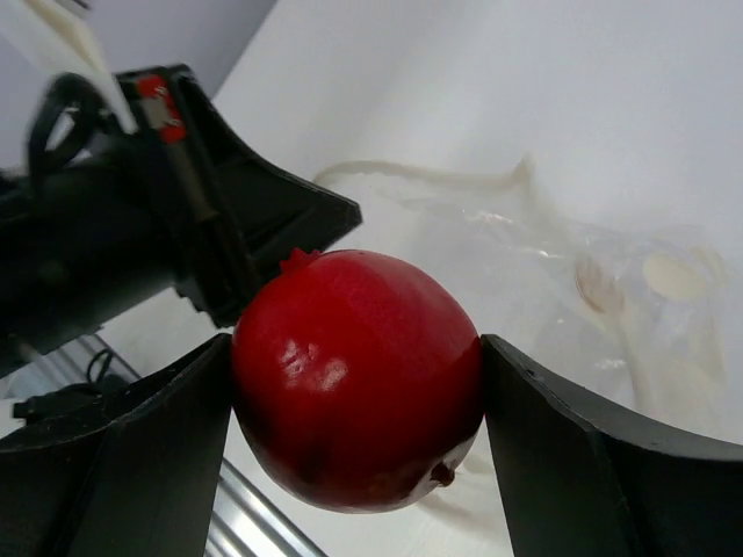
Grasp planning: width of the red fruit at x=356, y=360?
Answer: 7cm
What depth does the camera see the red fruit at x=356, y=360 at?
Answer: 11cm
